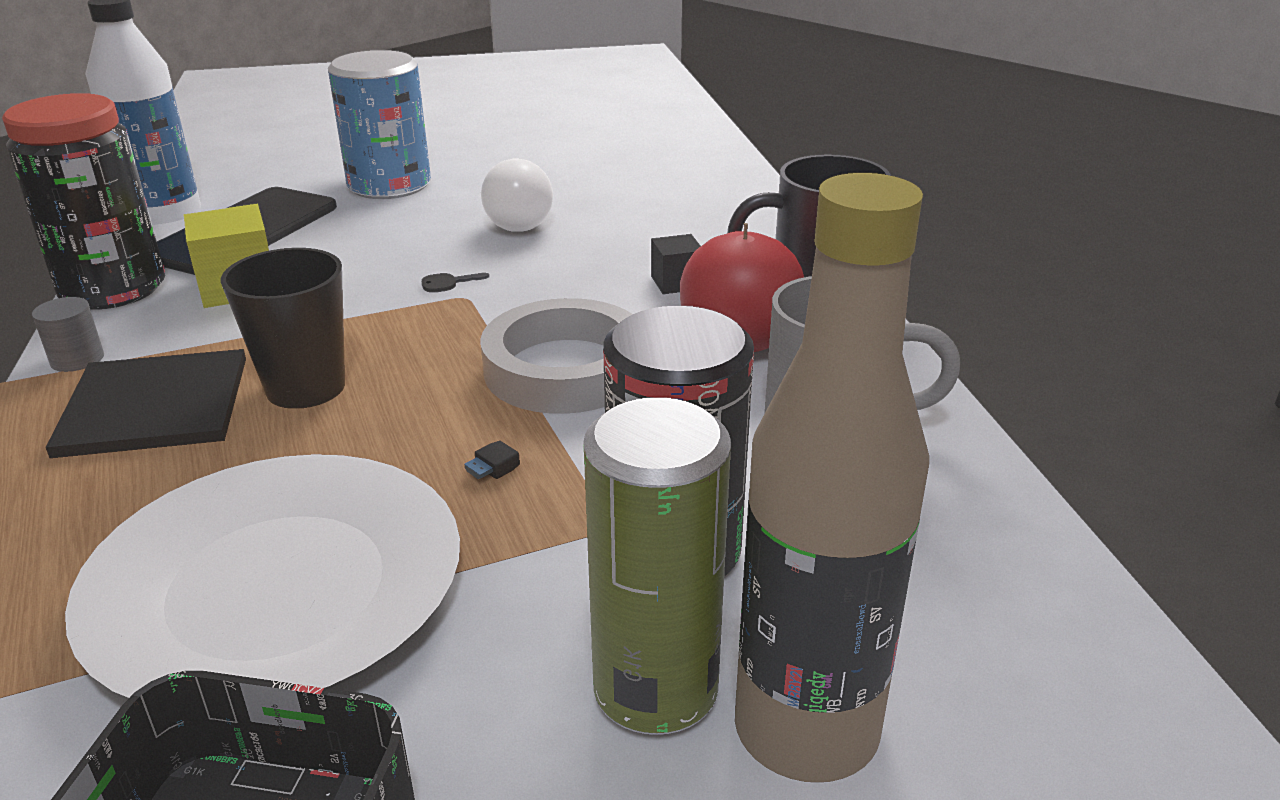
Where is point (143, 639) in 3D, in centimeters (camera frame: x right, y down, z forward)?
(-21.8, 10.5, 46.4)

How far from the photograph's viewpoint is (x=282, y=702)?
395mm

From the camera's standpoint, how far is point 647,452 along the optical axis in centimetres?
36.8

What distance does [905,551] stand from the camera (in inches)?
14.18

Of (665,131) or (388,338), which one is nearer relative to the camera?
(388,338)

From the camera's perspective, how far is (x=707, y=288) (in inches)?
25.66

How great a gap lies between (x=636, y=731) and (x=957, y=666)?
145 mm

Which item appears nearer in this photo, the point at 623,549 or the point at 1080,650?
the point at 623,549

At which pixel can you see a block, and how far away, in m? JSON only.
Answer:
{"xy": [222, 245], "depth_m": 0.731}

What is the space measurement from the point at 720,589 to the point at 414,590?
15.7cm

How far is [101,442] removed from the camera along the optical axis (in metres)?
0.595

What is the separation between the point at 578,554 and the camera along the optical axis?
1.723ft

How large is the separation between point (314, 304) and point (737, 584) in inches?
11.32

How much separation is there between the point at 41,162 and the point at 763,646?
1.895 ft

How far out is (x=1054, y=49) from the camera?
3592mm

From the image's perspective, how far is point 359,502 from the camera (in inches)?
21.46

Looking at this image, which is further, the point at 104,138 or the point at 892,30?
the point at 892,30

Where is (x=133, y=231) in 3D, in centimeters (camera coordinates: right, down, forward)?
(-35.1, -11.7, 73.3)

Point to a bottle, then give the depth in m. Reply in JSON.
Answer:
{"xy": [835, 499], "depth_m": 0.337}
